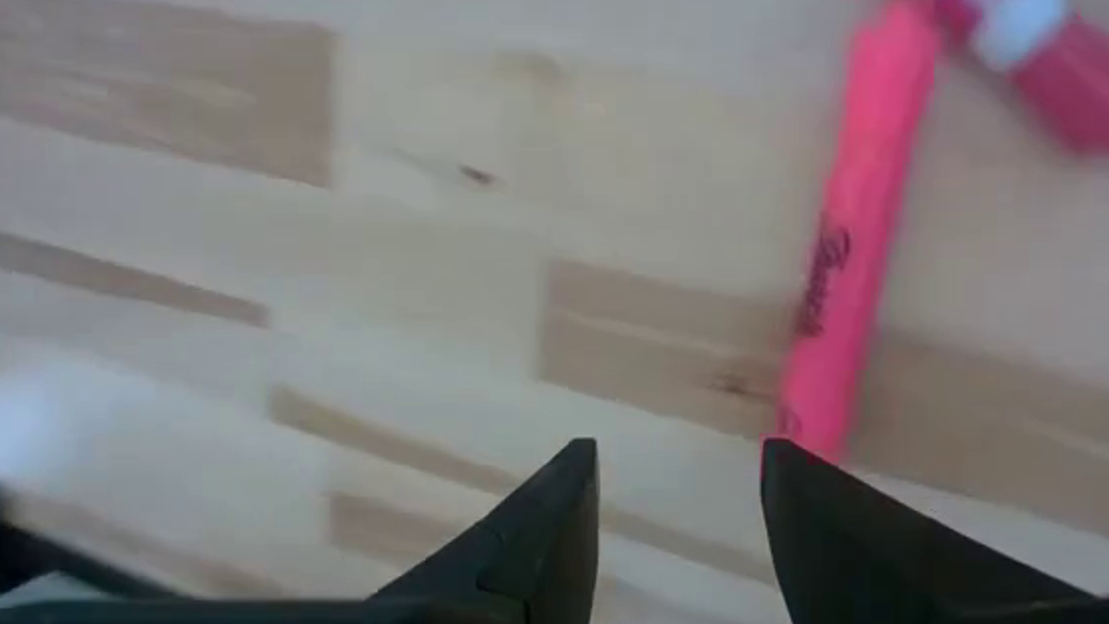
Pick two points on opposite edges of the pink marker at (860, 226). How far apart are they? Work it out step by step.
Physical size ≈ 1.5 cm
Edge pixels: (822, 217), (890, 234)
Size in the image = sqrt((890 - 822)^2 + (234 - 217)^2) = 70 px
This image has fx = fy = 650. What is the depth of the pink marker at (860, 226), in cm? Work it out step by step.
Distance = focal length * physical size / size in the image = 650 * 1.5 / 70 = 13.9 cm
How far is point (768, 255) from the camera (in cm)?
15.7
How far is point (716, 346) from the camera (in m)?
0.168
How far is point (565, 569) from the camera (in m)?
0.074
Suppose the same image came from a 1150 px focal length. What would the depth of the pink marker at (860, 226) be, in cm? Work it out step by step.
Distance = focal length * physical size / size in the image = 1150 * 1.5 / 70 = 24.6 cm
